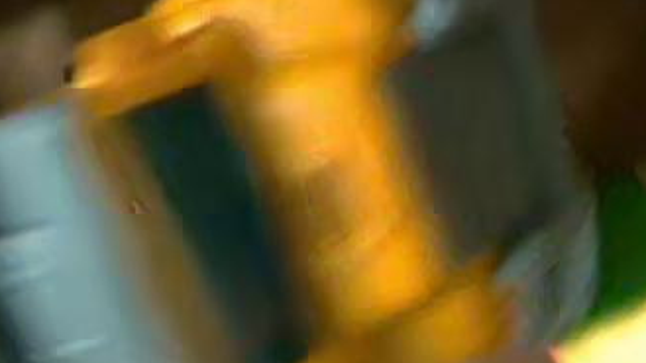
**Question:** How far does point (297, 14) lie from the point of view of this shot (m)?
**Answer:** roughly 0.062 m

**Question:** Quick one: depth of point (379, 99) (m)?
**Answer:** roughly 0.063 m

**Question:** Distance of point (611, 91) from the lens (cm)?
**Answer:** roughly 12.5 cm

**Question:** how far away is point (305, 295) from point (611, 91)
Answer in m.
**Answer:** roughly 0.086 m

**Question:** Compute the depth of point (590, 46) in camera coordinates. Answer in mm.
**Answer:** roughly 123 mm

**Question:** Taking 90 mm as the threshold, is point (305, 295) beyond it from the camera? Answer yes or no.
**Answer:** no

